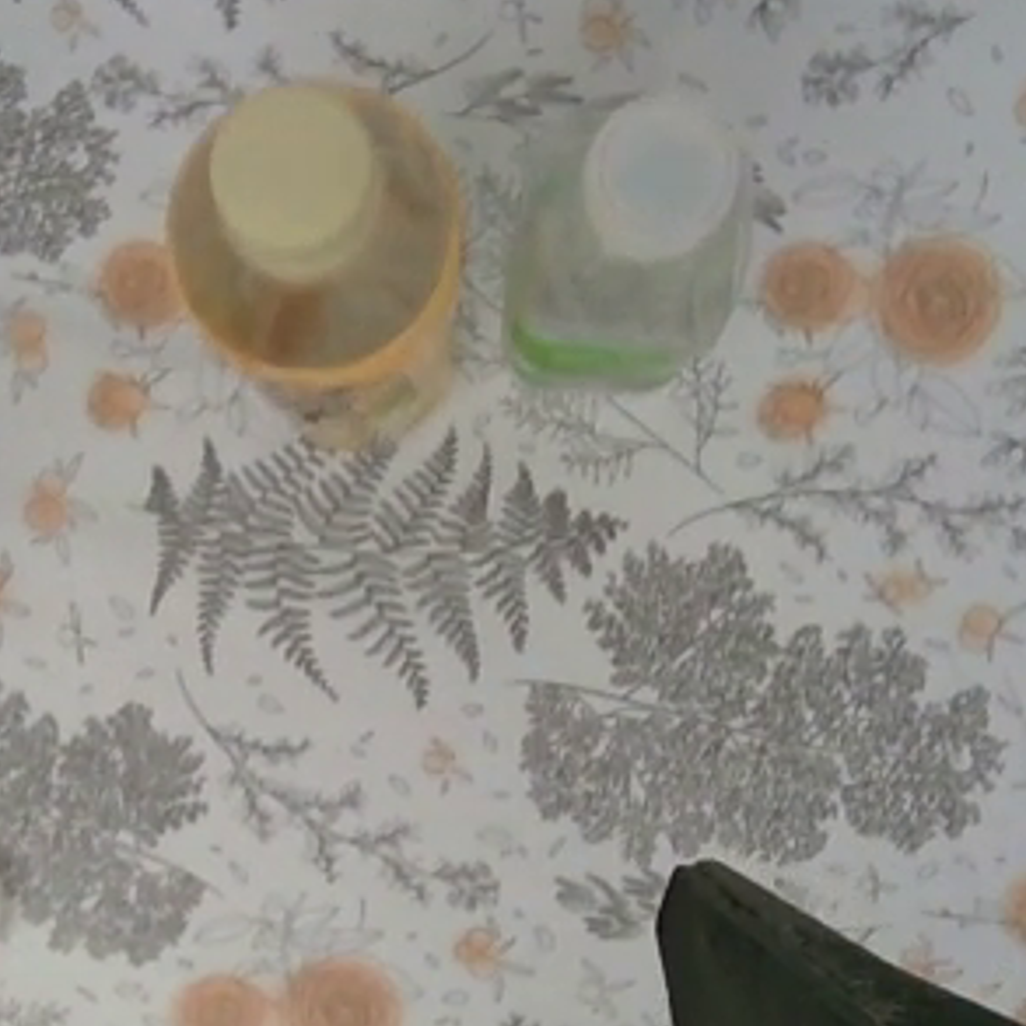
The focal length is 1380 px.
### If someone said the white cap at <663, 169> is to the right of the cream cap at <292, 152> in this photo, would they be right?
yes

### Would denying that the white cap at <663, 169> is to the right of the cream cap at <292, 152> be a mistake?
yes

